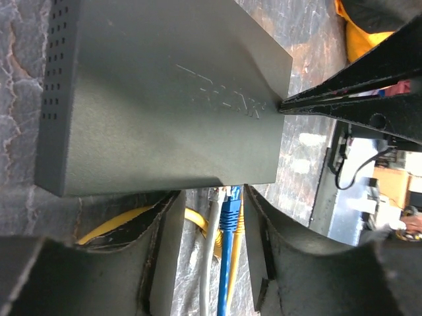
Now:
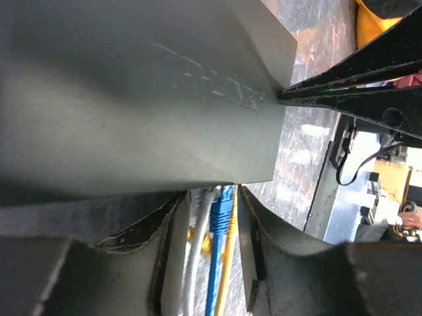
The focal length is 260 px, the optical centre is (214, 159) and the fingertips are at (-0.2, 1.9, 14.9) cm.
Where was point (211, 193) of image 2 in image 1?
[222, 193]
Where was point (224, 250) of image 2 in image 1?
[232, 248]
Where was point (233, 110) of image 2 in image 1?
[239, 119]
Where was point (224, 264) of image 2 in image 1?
[232, 262]
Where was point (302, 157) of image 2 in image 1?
[301, 163]
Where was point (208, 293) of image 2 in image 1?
[219, 290]
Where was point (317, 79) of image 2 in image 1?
[312, 91]
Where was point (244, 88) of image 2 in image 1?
[248, 99]
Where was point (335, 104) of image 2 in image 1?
[330, 111]
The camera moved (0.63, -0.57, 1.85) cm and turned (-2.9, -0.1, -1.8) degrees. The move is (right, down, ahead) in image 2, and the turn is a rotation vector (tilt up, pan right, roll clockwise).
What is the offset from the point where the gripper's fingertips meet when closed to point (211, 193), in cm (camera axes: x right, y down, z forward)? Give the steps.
In image 1: (222, 193)
Lens distortion: small
Corrected for the turn = (222, 193) rotated by (2.9, 0.1, 1.8) degrees = (222, 180)
Disparity in y = 180 − 193 = -13 px
Pixels from centre = 180 − 159 = 21 px
Depth = (focal length × move down − pixels from centre × move ahead) / disparity = (260 × (-0.57) − 21 × 1.85) / (-13) = (-148.2 − 38.85) / (-13) = -187.05 / (-13) = 14.4 cm
Right of the camera = (x − centre x) × depth / focal length = (211 − 214) × 14.4 / 260 = -0.2 cm
Down from the camera = (y − centre y) × depth / focal length = (193 − 159) × 14.4 / 260 = 1.9 cm
From the fingertips = (right, down, depth) − fingertips = (-0.2, 1.9, 14.4) − (-0.2, 1.9, 14.9) = (0.0, 0.0, -0.5) cm
Would closing now pinch that exact spot? yes
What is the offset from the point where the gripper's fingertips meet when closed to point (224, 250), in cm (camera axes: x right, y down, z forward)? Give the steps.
In image 1: (232, 248)
Lens distortion: small
Corrected for the turn = (232, 248) rotated by (2.9, 0.1, 1.8) degrees = (230, 234)
Disparity in y = 234 − 250 = -16 px
Pixels from centre = 234 − 159 = 75 px
Depth = (focal length × move down − pixels from centre × move ahead) / disparity = (260 × (-0.57) − 75 × 1.85) / (-16) = (-148.2 − 138.75) / (-16) = -286.95 / (-16) = 17.9 cm
Right of the camera = (x − centre x) × depth / focal length = (224 − 214) × 17.9 / 260 = 0.7 cm
Down from the camera = (y − centre y) × depth / focal length = (250 − 159) × 17.9 / 260 = 6.3 cm
From the fingertips = (right, down, depth) − fingertips = (0.7, 6.3, 17.9) − (-0.2, 1.9, 14.9) = (0.9, 4.4, 3.0) cm
Would closing now pinch that exact spot? no
